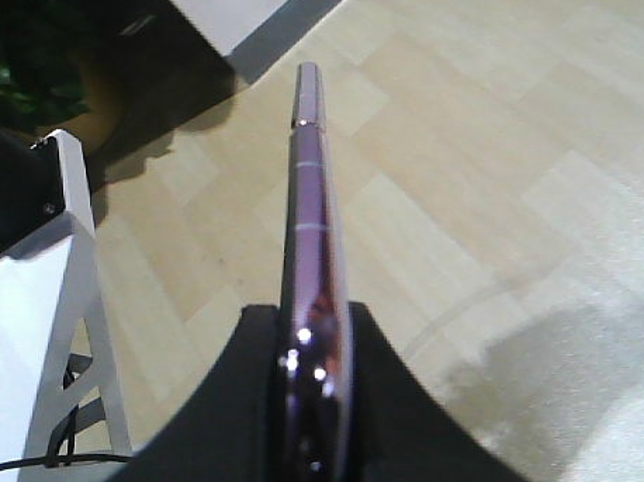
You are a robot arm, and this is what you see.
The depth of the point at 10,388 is 48.9 centimeters.
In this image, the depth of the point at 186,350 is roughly 140.9 centimeters.
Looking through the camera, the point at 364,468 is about 7.5 centimeters away.
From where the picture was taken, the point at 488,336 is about 114.9 centimeters away.
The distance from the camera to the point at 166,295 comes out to 148.9 centimeters.
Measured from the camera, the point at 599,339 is 107.4 centimeters away.
